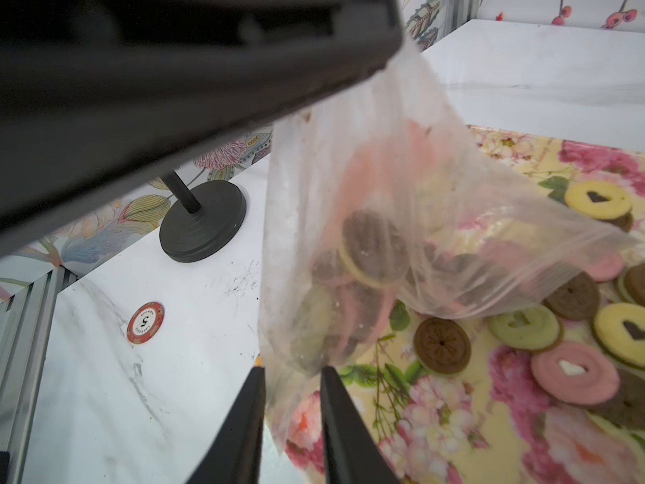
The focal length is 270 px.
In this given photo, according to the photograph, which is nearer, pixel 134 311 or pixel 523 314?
pixel 523 314

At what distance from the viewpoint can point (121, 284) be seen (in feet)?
0.952

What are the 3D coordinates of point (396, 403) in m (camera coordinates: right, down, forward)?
(0.043, 0.089, 0.170)

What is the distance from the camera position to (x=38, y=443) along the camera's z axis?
20.6 centimetres

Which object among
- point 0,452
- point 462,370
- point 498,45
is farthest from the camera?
point 498,45

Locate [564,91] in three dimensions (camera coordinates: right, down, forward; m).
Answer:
(0.238, -0.140, 0.294)

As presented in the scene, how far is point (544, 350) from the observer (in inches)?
6.41

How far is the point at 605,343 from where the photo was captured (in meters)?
0.163

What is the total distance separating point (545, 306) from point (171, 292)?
300 millimetres

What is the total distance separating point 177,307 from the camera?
0.253 metres

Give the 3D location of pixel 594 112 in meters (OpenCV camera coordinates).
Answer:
(0.241, -0.109, 0.269)

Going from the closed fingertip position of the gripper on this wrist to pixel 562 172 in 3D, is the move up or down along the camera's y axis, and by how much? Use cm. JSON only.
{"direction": "up", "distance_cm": 9.9}

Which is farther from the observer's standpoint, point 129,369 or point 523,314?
point 129,369

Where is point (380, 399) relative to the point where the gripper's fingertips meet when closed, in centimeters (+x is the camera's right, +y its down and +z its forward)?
(4.5, 4.2, 7.7)

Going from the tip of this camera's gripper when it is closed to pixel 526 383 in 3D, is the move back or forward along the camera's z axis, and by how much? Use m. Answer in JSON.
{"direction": "forward", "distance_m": 0.068}

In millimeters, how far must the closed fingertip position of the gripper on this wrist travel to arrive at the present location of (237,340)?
142

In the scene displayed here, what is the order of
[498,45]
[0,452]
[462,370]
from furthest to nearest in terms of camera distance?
[498,45] > [0,452] > [462,370]

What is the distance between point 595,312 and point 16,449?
0.425 m

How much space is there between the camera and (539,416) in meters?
0.156

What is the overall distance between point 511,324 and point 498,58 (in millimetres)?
335

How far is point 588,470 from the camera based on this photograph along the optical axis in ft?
0.469

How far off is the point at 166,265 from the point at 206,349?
12.1 centimetres

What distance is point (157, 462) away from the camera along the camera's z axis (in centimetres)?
18.2

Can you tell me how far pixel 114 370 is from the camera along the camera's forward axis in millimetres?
229

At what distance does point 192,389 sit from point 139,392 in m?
0.051

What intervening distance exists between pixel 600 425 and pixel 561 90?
28.8cm

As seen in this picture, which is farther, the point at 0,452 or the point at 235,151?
the point at 235,151
